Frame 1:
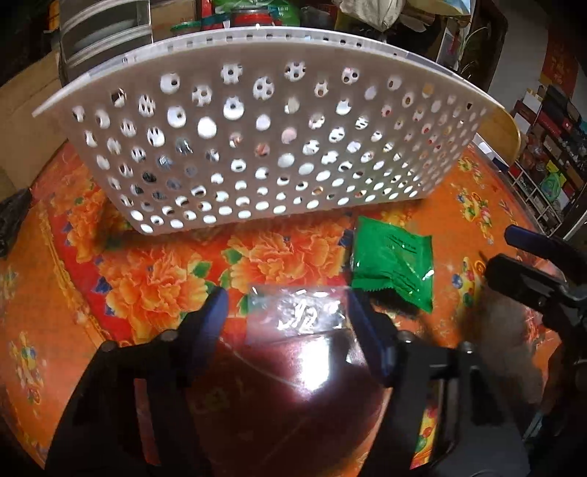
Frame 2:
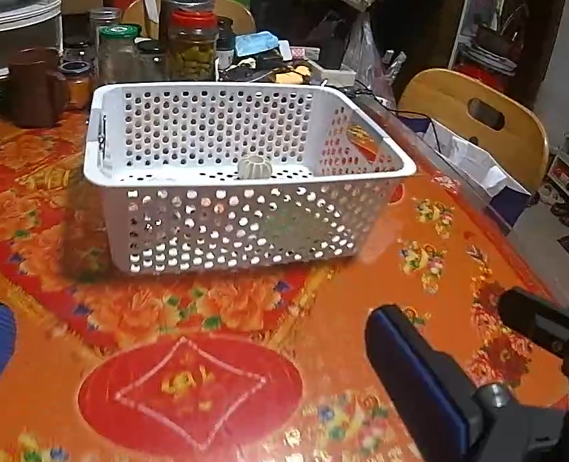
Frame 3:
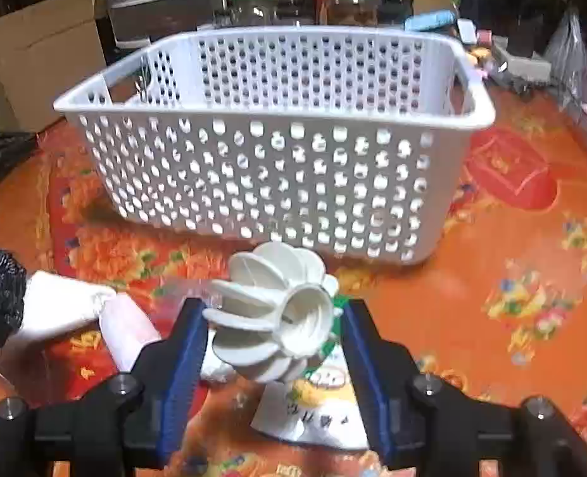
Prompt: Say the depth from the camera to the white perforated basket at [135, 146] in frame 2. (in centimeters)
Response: I'd say 47.5 cm.

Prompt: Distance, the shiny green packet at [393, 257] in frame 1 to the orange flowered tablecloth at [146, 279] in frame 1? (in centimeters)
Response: approx 16.9 cm

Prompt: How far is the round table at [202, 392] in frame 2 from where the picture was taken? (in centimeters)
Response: It's roughly 31.2 cm from the lens.

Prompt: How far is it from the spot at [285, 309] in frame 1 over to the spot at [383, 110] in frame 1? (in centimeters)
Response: It comes to 12.1 cm.

